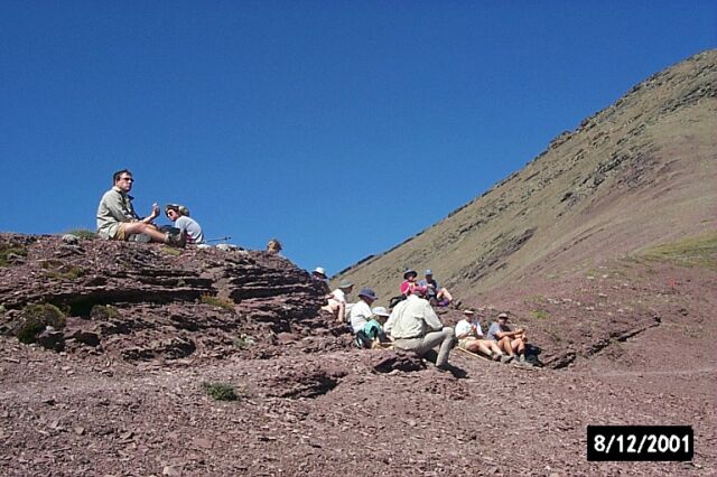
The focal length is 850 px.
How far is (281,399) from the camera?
10508mm

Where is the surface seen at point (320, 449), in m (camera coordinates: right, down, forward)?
(-0.40, 2.24, 9.00)

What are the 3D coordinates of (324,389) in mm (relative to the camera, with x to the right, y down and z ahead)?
(-455, 2005, 11273)

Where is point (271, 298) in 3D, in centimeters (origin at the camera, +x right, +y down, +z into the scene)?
(-146, 101, 1427)

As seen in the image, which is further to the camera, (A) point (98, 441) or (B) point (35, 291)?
(B) point (35, 291)

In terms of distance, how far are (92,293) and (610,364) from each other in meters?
11.1

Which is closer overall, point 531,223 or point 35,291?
point 35,291

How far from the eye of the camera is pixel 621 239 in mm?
35531

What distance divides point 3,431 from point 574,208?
51729 millimetres

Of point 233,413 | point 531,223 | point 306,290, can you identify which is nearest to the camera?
point 233,413

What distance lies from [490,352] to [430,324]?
2723 millimetres

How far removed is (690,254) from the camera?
87.4 feet

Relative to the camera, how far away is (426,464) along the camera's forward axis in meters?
9.09

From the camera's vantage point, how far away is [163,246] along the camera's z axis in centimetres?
1459

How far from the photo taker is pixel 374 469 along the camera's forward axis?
8719mm

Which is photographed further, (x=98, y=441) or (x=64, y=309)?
(x=64, y=309)

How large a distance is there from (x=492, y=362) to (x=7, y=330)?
8.06m

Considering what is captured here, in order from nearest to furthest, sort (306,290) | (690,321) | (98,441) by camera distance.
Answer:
(98,441) < (306,290) < (690,321)

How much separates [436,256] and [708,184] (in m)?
35.2

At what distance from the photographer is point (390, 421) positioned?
1057cm

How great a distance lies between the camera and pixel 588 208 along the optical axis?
5328 centimetres

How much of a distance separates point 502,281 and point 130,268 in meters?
31.5

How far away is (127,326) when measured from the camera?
38.2 feet
